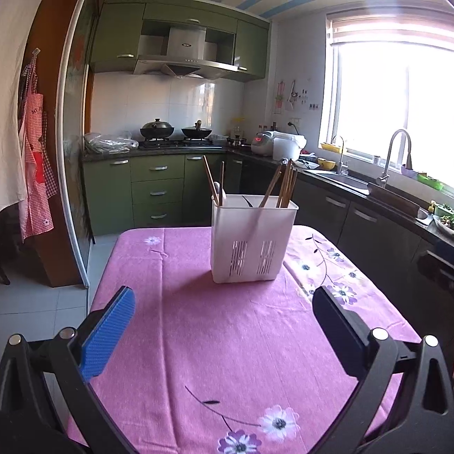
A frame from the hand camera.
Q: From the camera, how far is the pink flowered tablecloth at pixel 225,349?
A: The estimated depth of the pink flowered tablecloth at pixel 225,349 from the camera is 27.3 cm.
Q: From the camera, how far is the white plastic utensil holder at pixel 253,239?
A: The estimated depth of the white plastic utensil holder at pixel 253,239 from the camera is 36.3 cm.
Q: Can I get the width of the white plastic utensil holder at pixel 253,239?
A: The span of the white plastic utensil holder at pixel 253,239 from edge to edge is 13.8 cm.
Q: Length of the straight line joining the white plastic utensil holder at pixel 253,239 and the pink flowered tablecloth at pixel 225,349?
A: distance from the white plastic utensil holder at pixel 253,239 to the pink flowered tablecloth at pixel 225,349 is roughly 18.4 cm
